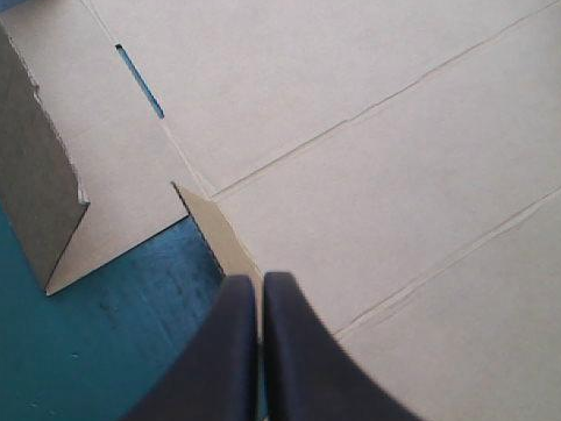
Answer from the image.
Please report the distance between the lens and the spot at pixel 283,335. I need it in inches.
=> 3.6 in
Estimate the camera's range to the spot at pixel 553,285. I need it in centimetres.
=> 32.7 cm
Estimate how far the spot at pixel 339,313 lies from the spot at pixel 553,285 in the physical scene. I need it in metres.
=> 0.118 m
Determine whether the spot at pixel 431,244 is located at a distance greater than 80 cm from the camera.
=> No
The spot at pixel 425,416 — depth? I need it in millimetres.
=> 305 mm
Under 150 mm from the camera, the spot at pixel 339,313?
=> No
